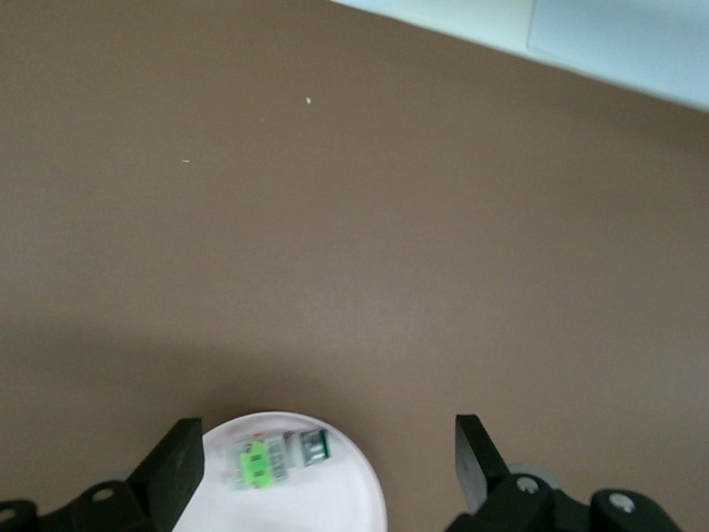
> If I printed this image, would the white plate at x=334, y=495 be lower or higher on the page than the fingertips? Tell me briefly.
In the image, the white plate at x=334, y=495 appears lower than the fingertips.
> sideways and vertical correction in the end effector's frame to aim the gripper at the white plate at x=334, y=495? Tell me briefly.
Shift 7 mm to the left and 152 mm down.
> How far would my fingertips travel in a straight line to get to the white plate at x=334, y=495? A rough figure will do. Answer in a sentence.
The gap between the jaw tips and the white plate at x=334, y=495 is about 231 mm.
